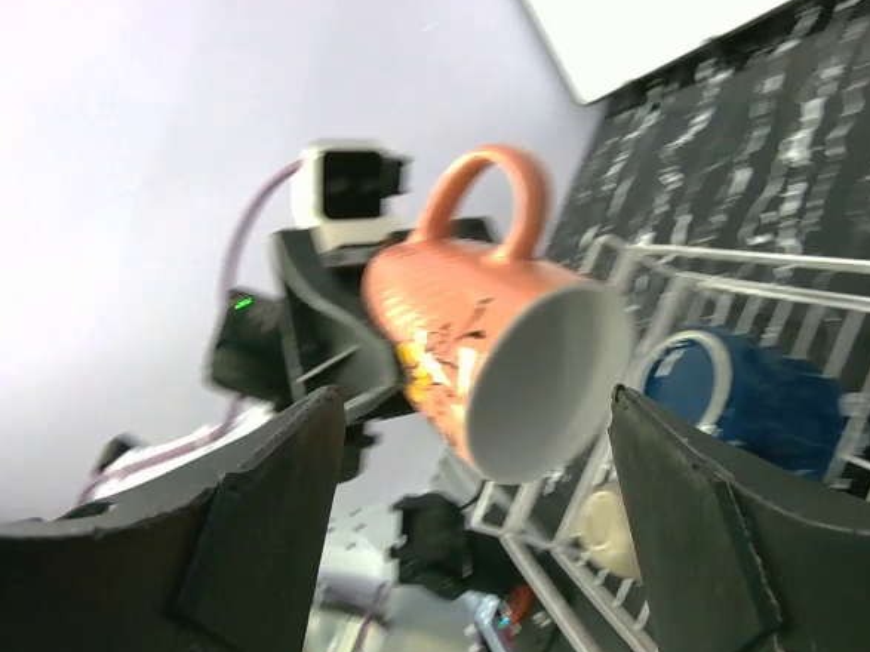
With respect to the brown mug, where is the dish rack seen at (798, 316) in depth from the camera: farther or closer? Farther
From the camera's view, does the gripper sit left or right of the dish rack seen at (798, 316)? Left
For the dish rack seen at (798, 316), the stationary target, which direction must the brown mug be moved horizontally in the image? Right
